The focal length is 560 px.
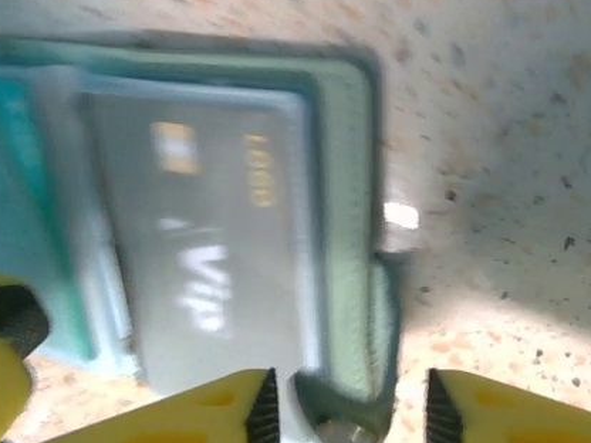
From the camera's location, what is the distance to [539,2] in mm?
80

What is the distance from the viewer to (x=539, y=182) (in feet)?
0.301

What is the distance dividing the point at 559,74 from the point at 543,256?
33 millimetres

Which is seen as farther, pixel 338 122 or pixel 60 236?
pixel 60 236

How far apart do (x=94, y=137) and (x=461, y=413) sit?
103 mm

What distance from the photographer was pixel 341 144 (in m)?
0.103

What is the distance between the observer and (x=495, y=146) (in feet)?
0.306

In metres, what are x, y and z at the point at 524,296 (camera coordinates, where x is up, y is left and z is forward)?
(-0.014, -0.043, 0.102)

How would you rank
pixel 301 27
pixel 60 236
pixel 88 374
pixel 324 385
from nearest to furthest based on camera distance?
1. pixel 301 27
2. pixel 324 385
3. pixel 60 236
4. pixel 88 374

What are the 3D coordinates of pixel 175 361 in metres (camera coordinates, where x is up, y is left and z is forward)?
(-0.037, 0.031, 0.152)

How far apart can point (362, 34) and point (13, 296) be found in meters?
0.107

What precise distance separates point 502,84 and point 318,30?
0.035 metres

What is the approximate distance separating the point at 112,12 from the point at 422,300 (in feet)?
0.311

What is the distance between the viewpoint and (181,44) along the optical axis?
0.121 meters

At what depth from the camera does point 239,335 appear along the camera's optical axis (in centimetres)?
13.3

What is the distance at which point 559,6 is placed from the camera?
0.260 ft

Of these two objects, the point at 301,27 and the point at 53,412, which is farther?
the point at 53,412

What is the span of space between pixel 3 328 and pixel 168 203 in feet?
0.181

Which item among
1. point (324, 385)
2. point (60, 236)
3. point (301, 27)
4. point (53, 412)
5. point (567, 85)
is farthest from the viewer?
point (53, 412)

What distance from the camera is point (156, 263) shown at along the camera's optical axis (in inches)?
5.44

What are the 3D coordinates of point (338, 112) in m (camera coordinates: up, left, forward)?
(0.020, -0.008, 0.102)

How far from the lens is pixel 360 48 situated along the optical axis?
99 millimetres

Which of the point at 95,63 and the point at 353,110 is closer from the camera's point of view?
the point at 353,110
